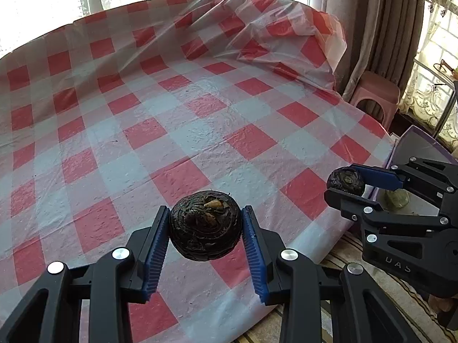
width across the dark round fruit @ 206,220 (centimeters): 3.7
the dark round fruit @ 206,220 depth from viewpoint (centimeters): 10.7
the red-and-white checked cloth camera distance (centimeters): 38.2
